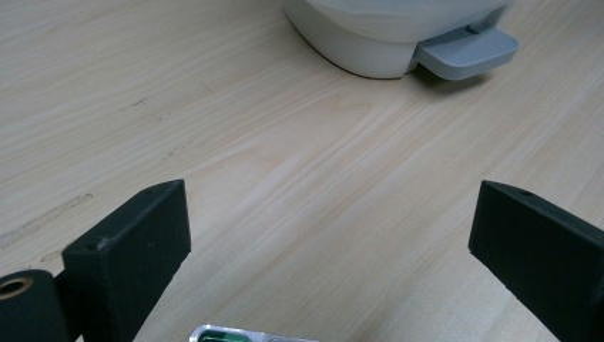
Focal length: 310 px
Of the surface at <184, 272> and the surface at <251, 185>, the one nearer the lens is the surface at <184, 272>.
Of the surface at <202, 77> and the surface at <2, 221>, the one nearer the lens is the surface at <2, 221>.
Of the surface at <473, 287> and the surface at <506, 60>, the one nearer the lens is the surface at <473, 287>.
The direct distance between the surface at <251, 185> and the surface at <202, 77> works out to 4.2 inches.
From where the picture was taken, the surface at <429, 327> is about 5.3 inches away.
